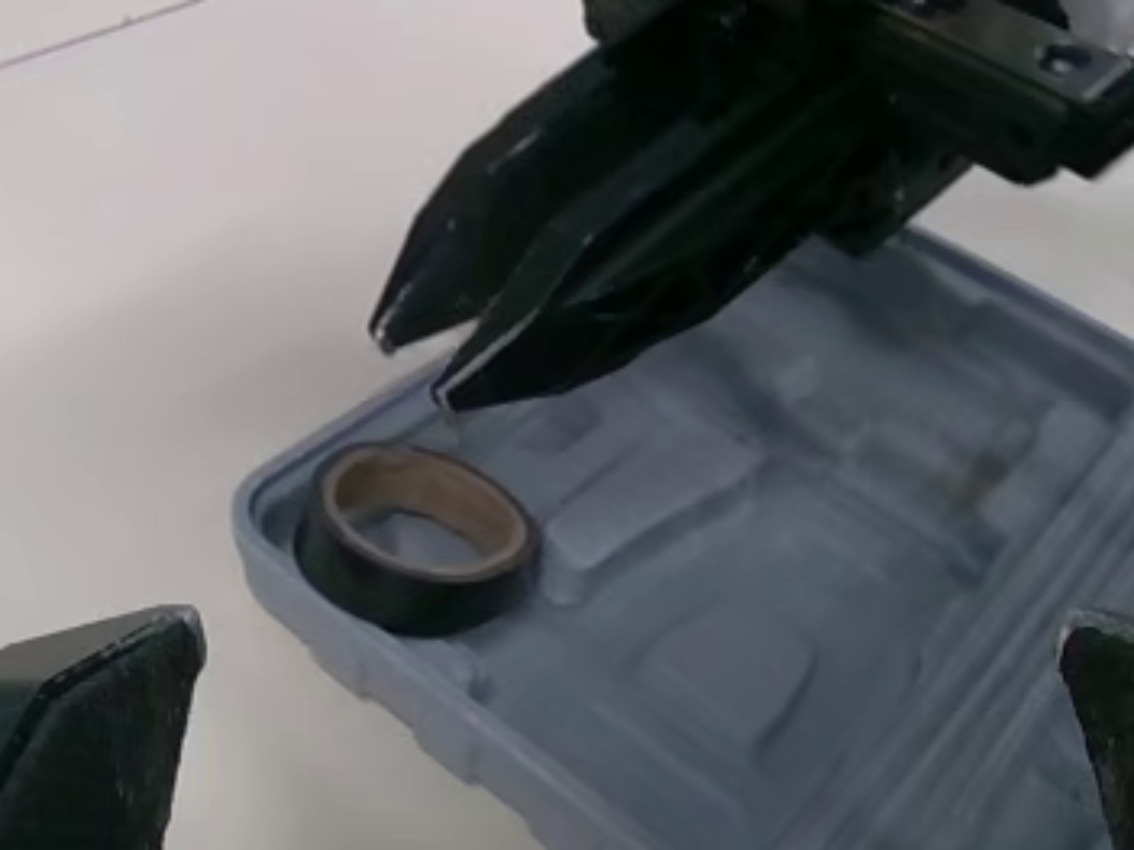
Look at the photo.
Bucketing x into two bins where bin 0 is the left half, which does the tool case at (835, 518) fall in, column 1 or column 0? Column 1.
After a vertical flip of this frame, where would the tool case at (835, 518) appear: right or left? Right.
